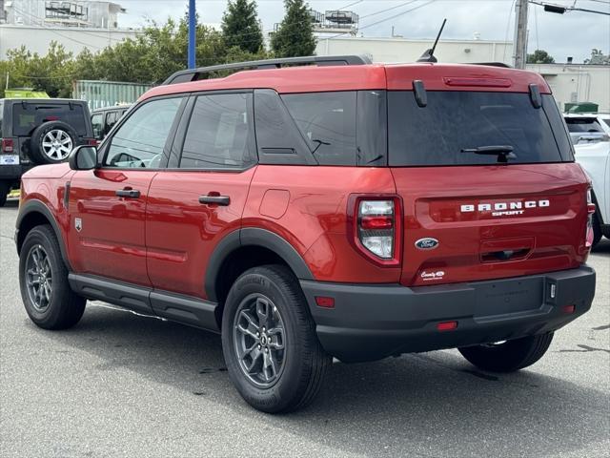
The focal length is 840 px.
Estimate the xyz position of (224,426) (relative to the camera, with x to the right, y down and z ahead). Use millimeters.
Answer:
(-432, 1060, 4512)

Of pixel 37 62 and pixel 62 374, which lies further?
pixel 37 62

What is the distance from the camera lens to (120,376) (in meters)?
5.45

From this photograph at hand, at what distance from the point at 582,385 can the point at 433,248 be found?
6.25ft

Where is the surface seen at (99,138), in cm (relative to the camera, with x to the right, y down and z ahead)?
(-483, -212, 1978)

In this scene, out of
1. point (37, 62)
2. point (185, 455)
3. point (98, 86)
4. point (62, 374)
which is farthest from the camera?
point (37, 62)

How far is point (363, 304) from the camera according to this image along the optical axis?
4.13 m

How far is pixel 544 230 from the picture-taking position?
455 cm

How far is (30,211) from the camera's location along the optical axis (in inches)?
263

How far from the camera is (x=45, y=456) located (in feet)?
13.4

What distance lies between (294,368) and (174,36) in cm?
5049

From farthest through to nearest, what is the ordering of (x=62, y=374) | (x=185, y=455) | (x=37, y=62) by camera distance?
1. (x=37, y=62)
2. (x=62, y=374)
3. (x=185, y=455)

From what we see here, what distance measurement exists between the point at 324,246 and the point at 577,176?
1.62m

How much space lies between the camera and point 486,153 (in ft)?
14.6

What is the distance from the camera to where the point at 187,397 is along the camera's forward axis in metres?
5.03

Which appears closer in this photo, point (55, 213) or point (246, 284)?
point (246, 284)

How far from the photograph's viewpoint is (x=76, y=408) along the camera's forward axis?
4.77 m

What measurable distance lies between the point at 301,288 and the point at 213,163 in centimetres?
113

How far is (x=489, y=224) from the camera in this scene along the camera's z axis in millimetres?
4336

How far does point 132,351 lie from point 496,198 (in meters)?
3.03

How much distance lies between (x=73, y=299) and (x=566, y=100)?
66.2 meters

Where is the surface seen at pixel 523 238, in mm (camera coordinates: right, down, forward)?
(1158, 48, 4457)

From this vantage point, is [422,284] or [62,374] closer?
[422,284]
